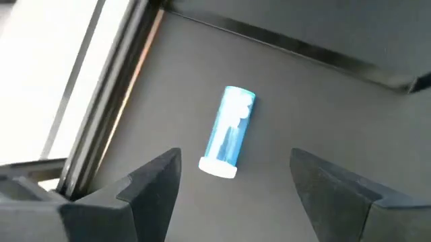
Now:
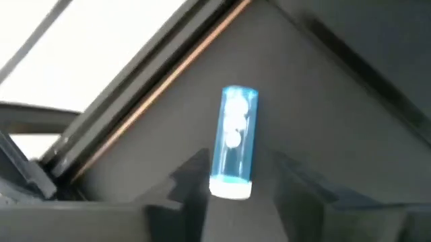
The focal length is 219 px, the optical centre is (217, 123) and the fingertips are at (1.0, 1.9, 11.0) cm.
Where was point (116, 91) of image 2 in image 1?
[93, 108]
